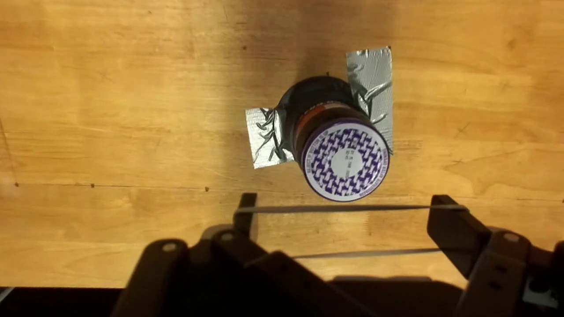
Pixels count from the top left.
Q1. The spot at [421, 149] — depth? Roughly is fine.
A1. The camera is 38 centimeters from the spot at [421, 149].

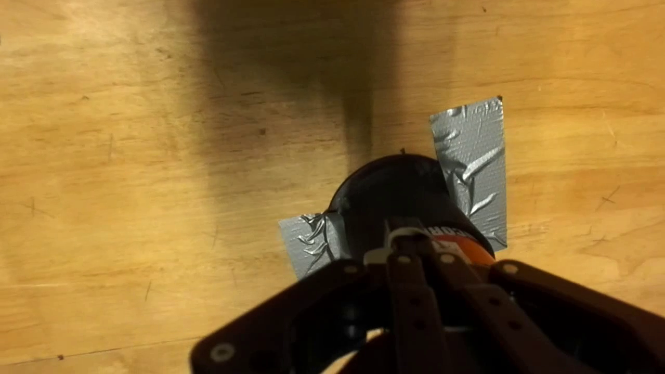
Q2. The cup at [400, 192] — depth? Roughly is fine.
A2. The camera is 24 centimeters from the cup at [400, 192].

